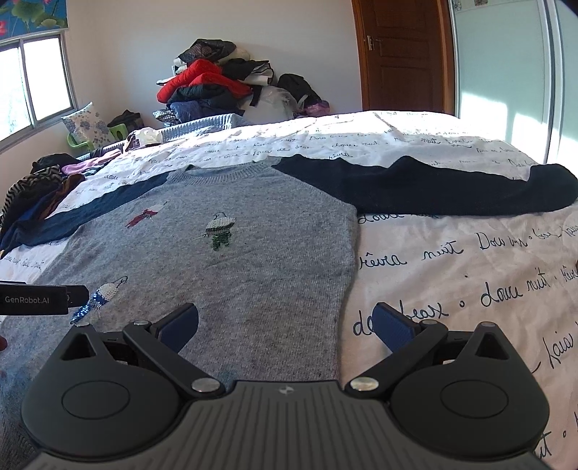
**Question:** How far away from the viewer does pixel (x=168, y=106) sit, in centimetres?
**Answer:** 174.6 centimetres.

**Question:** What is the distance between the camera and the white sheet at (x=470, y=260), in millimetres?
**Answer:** 201 millimetres.

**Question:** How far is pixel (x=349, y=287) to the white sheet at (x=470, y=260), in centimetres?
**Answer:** 11.6 centimetres.

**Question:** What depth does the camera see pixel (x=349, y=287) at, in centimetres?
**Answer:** 20.4 centimetres.

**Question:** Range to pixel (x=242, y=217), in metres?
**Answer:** 0.310 metres.

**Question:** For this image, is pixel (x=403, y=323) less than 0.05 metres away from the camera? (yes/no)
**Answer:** No.

